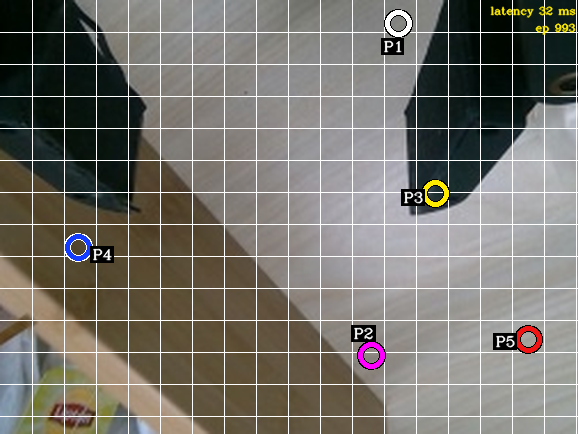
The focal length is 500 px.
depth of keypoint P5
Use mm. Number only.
198
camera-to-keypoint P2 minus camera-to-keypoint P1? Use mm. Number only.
73
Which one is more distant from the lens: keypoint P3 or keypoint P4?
keypoint P4
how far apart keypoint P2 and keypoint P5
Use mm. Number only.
65
